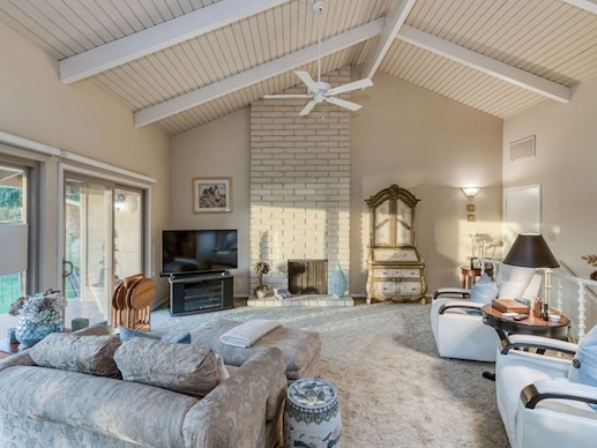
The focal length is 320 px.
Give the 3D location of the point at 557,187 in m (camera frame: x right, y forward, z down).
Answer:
(3.53, 4.43, -0.50)

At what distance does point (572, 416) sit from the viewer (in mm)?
1467

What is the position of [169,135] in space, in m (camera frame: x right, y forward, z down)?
(-2.28, 5.54, -1.55)

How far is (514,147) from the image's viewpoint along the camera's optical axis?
5300mm

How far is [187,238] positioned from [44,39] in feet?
9.76

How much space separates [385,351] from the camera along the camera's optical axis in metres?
3.37

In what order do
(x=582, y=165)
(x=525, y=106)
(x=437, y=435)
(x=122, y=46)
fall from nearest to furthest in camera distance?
(x=437, y=435), (x=122, y=46), (x=582, y=165), (x=525, y=106)

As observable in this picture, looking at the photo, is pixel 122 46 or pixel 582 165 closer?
pixel 122 46

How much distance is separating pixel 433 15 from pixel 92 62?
3874 millimetres

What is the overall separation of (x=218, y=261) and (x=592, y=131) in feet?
17.3

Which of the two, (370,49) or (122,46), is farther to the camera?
(370,49)

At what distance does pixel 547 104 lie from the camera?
15.2ft

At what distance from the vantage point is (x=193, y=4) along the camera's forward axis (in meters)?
2.83

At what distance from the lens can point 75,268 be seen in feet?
10.6

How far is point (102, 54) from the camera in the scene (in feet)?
9.45

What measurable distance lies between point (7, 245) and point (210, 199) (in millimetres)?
4132

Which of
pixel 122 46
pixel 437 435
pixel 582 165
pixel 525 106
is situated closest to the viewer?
pixel 437 435

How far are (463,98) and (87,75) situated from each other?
5.51m

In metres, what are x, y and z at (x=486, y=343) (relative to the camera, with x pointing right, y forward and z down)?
(1.78, 3.05, 1.13)

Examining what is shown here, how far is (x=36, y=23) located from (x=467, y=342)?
457cm

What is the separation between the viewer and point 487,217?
562cm

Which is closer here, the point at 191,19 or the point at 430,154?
the point at 191,19

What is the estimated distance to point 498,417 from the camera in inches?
89.8
